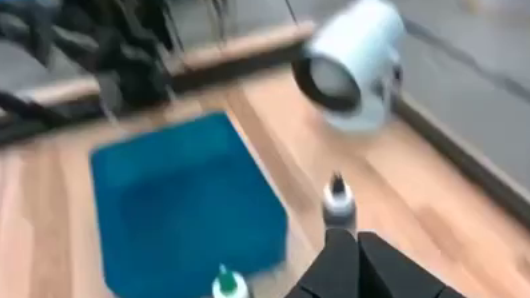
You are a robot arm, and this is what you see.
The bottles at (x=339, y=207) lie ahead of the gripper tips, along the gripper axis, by 11 in.
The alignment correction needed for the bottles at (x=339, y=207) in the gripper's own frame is 1 in right and 5 in down.
